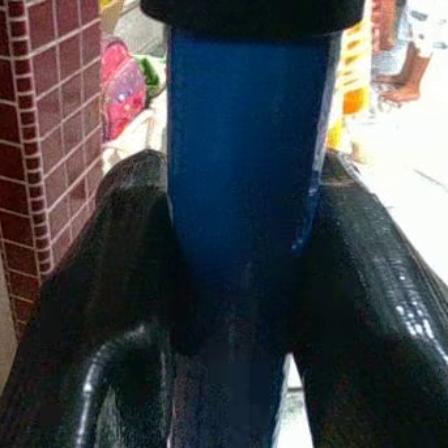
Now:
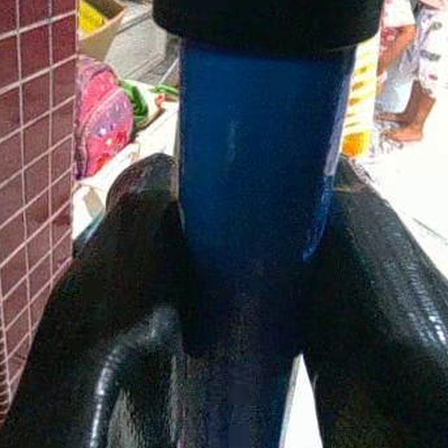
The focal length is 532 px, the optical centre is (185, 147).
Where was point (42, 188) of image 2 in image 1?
[78, 142]
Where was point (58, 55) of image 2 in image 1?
[85, 17]
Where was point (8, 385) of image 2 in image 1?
hidden
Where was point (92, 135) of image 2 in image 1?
[112, 100]
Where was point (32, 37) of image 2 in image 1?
[64, 0]
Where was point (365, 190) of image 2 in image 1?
on the gripper
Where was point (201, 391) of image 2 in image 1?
on the gripper
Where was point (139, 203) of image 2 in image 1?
on the gripper
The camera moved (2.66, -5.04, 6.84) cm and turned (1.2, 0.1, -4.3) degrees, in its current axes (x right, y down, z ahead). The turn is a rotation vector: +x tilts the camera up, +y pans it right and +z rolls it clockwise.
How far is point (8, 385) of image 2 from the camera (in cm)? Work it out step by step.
Same point in image 1: hidden, so can't triangulate
Estimated depth ≈ 65.2 cm
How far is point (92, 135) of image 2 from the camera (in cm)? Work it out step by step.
Same point in image 1: (112, 100)
Lens distortion: small
Without the rotation = (112, 100) rotated by (-1.2, -0.1, 4.3) degrees = (114, 106)
Disparity in y = 106 - 135 = -29 px
Pixels from centre = 106 - 147 = -41 px
Depth = (focal length · move down - pixels from centre · move ahead) / disparity = (532 · (-5.04) - (-41) · 6.84) / (-29) = (-2681.28 - (-280.44)) / (-29) = -2400.84 / (-29) = 82.8 cm
